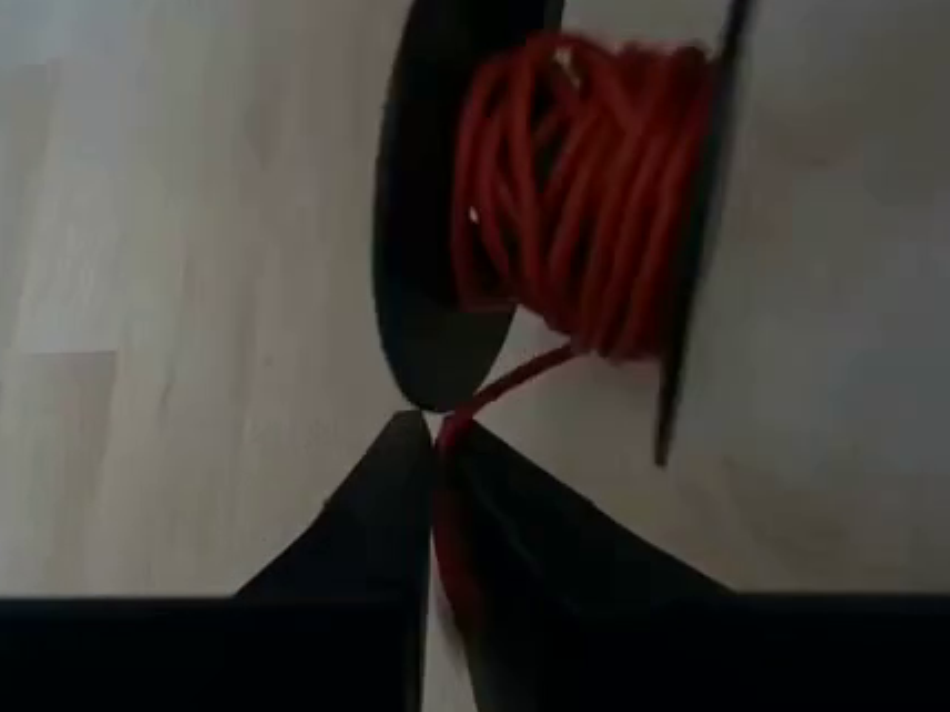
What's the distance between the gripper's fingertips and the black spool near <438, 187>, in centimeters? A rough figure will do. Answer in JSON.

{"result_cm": 4}

